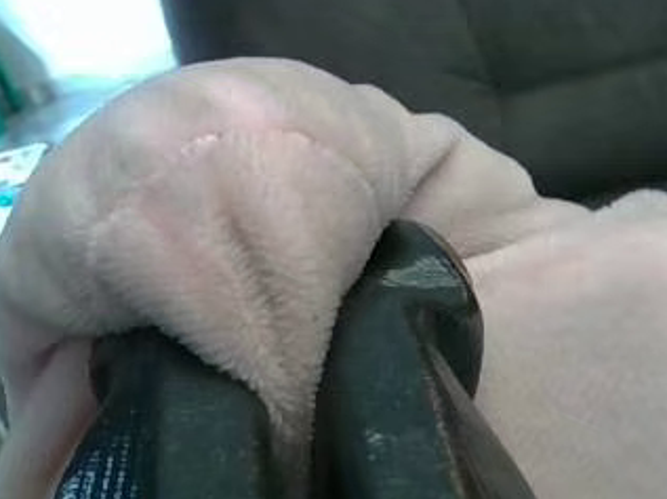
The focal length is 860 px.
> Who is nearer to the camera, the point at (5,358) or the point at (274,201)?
the point at (274,201)
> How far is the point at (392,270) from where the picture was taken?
approx. 82 mm
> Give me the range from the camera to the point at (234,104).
approx. 79 mm
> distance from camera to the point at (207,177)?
approx. 72 mm
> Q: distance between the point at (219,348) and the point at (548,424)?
approx. 51 mm
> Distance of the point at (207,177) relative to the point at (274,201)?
approx. 6 mm
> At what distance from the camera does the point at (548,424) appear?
approx. 103 mm
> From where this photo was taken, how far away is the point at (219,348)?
approx. 66 mm
